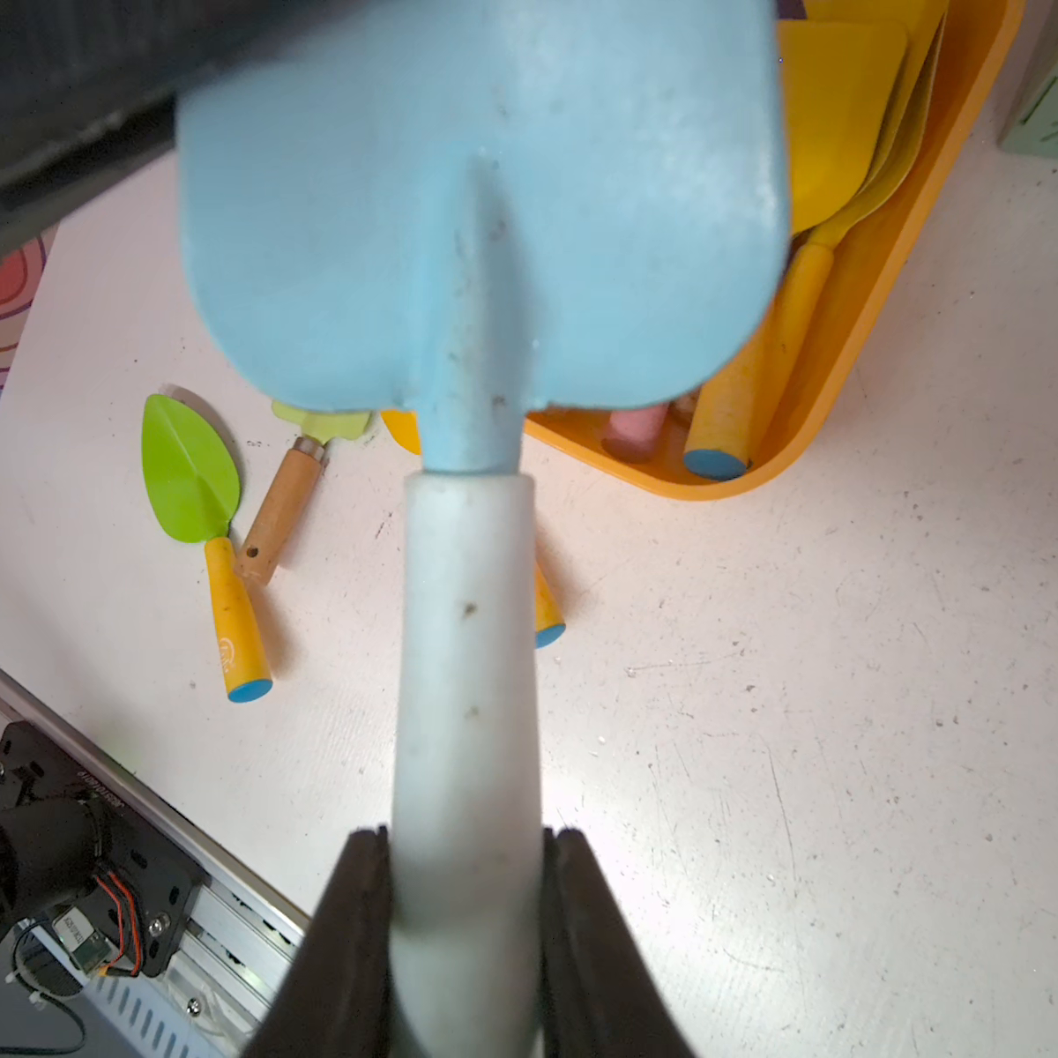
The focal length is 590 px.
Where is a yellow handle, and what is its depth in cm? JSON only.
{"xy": [233, 611], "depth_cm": 36.1}
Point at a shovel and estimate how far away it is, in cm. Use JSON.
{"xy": [485, 189], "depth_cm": 7.4}
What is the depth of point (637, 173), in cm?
7.3
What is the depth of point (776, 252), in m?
0.078
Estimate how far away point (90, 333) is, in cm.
46.8
